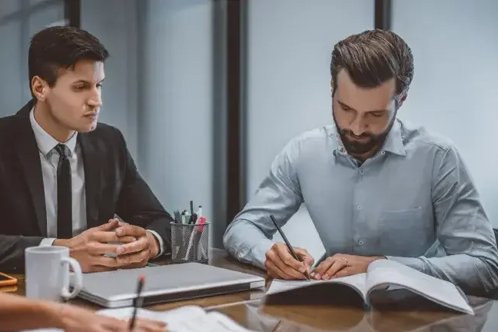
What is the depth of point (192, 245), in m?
1.768
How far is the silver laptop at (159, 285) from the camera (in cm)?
137.5
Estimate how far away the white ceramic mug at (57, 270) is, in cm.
123.7
